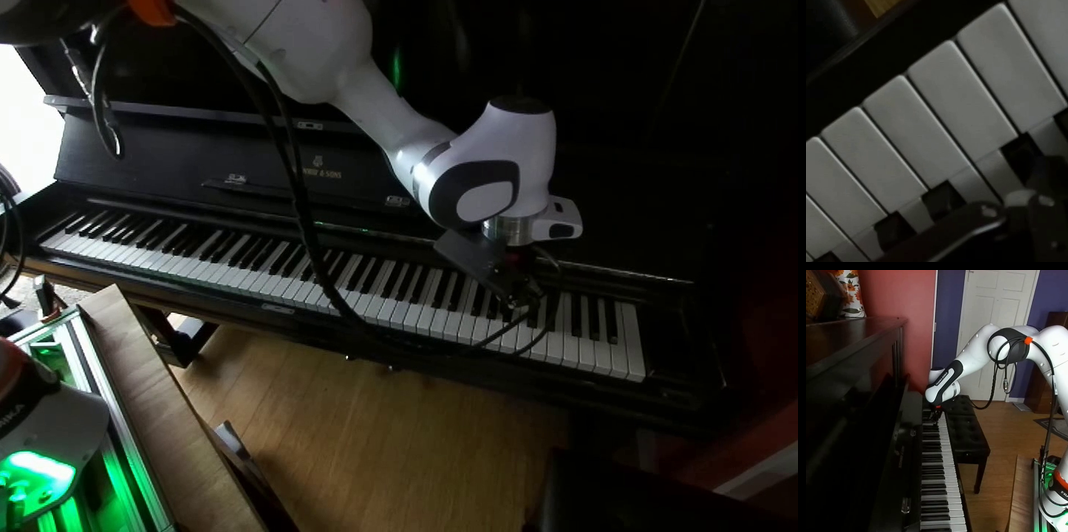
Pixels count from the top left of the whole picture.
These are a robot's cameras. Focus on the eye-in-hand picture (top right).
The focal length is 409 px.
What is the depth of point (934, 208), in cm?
17.7
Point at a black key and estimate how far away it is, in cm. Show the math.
Position in the image: (1021, 151)
Edges: (1010, 167), (1039, 148)
Apparent size = sqrt((1039 - 1010)^2 + (167 - 148)^2) = 35 px
Actual size ≈ 1.4 cm
Depth = focal length * actual size / apparent size = 409 * 1.4 / 35 = 16.4 cm
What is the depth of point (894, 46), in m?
0.17
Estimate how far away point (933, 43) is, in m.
0.16
